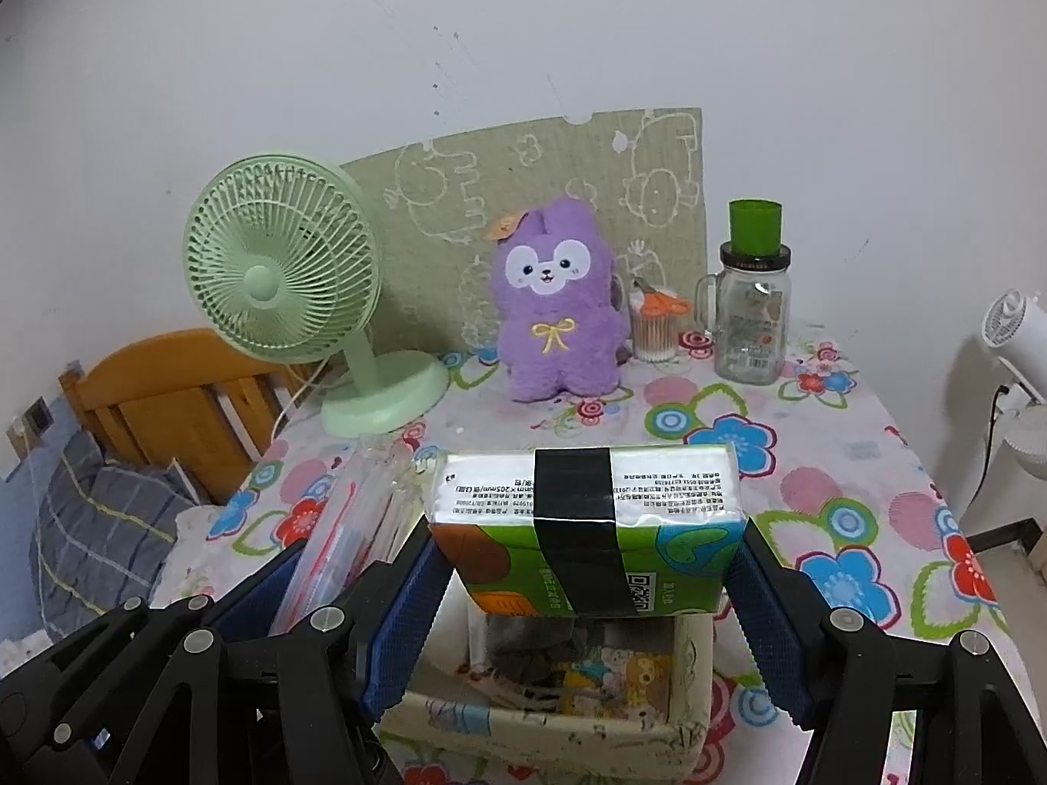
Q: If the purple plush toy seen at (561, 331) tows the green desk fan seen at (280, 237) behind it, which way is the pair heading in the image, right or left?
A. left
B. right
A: B. right
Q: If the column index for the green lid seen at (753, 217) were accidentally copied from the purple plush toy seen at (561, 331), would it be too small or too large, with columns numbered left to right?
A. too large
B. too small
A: B. too small
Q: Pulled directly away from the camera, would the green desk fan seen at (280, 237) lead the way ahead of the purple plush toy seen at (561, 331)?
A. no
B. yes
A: A. no
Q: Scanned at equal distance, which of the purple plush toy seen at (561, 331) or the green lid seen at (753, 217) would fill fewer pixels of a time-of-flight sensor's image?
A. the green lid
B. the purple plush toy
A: A. the green lid
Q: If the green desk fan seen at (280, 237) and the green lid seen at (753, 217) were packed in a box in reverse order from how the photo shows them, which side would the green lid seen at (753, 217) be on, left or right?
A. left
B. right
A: A. left
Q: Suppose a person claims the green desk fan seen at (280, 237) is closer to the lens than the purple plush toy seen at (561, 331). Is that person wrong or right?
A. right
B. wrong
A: A. right
